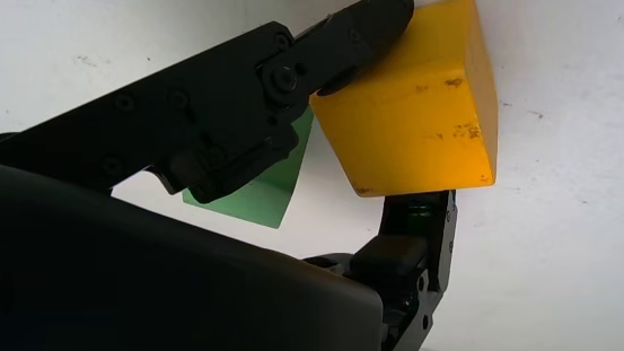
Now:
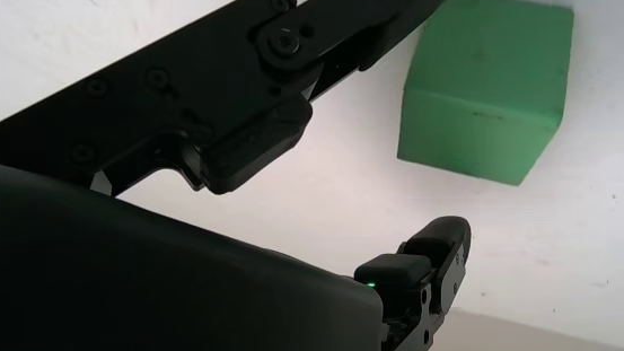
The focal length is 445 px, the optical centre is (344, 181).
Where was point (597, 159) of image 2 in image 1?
[351, 207]
